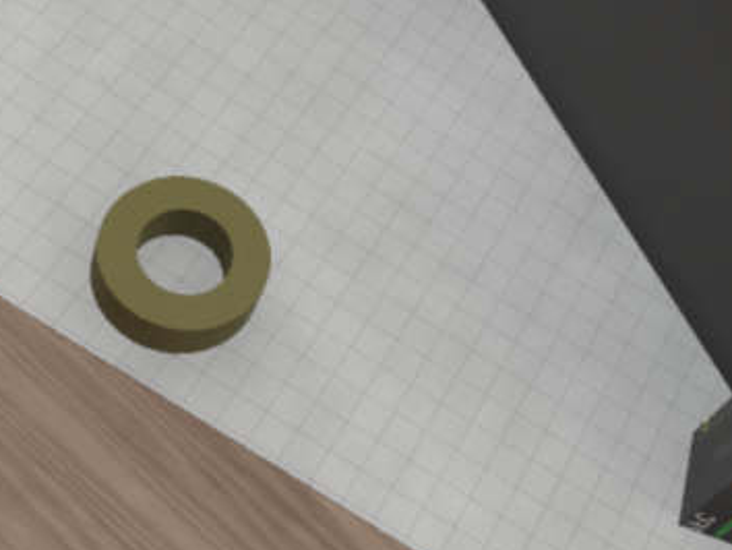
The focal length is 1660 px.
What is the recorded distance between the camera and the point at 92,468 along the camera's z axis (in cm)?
54.3

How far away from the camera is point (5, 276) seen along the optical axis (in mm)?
564

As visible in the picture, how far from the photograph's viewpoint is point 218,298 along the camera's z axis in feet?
1.830

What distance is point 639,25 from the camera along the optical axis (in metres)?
0.584
